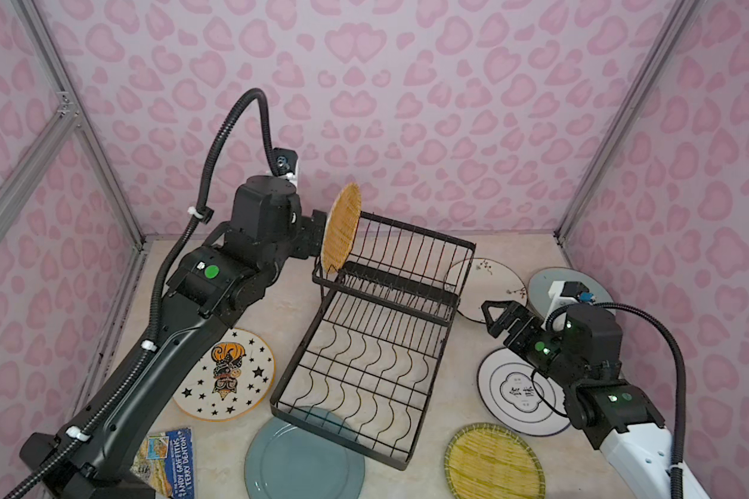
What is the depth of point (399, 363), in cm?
96.9
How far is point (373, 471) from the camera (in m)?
0.835
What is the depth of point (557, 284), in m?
0.713
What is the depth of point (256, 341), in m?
0.999
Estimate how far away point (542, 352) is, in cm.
66.2
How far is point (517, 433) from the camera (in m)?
0.864
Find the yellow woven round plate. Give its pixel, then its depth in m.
(496, 476), 0.823 m
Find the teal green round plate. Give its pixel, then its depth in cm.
(315, 486), 81.4 cm
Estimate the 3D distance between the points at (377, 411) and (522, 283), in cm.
49.9
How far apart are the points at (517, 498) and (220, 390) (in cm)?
60.2
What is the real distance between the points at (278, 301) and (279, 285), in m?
0.055
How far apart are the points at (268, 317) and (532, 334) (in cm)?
59.4
